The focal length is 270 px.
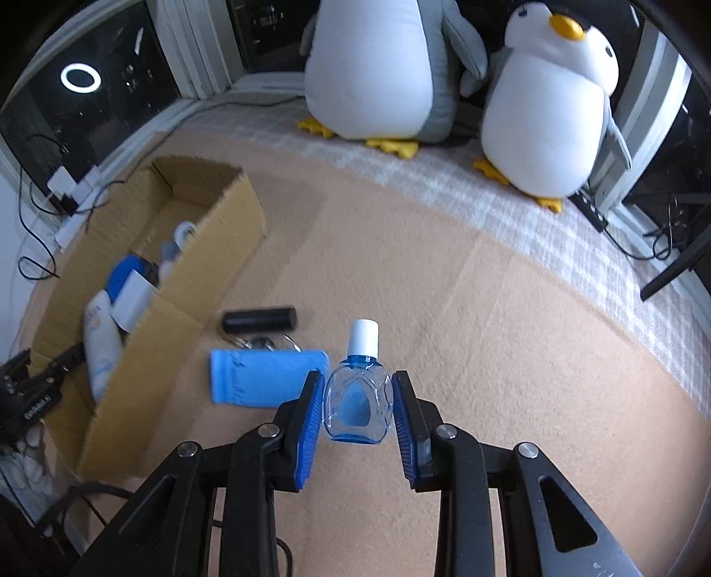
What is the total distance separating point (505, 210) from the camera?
0.220 m

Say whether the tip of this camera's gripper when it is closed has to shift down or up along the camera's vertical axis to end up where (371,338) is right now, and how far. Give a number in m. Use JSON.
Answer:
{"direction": "up", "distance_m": 0.024}

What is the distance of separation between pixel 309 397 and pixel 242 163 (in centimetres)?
28.8

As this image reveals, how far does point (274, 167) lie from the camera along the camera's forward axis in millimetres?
257

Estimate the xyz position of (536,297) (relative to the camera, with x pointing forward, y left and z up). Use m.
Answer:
(0.183, -0.141, 0.009)

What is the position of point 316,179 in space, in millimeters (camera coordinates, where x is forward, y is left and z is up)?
(243, 38, 125)

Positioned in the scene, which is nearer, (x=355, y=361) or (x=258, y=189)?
(x=355, y=361)

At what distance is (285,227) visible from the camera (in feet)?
0.720

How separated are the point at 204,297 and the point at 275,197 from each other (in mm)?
120

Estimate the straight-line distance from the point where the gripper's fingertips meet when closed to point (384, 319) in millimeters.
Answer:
64

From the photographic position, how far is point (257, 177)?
0.252 m

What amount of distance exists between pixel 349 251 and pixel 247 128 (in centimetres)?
27.6

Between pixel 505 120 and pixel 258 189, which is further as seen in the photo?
pixel 258 189

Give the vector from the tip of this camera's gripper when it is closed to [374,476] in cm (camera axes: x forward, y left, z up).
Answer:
(1.4, -1.0, -6.4)

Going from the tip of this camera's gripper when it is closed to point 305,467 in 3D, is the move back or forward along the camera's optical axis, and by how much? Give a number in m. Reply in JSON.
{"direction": "back", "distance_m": 0.059}

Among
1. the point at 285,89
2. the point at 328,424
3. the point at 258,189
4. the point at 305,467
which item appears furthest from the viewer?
the point at 285,89

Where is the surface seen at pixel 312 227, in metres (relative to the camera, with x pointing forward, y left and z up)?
(0.217, 0.036, 0.067)

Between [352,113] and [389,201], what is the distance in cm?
10.6

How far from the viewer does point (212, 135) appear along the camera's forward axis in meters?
0.310

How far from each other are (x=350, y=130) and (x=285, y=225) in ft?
0.437

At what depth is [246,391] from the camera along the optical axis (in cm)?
16.1

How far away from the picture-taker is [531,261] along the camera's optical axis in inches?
7.67

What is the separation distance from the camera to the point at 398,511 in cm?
13.3

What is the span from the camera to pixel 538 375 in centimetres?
16.0

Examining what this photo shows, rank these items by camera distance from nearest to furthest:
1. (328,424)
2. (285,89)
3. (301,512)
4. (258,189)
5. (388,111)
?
(328,424), (301,512), (388,111), (258,189), (285,89)
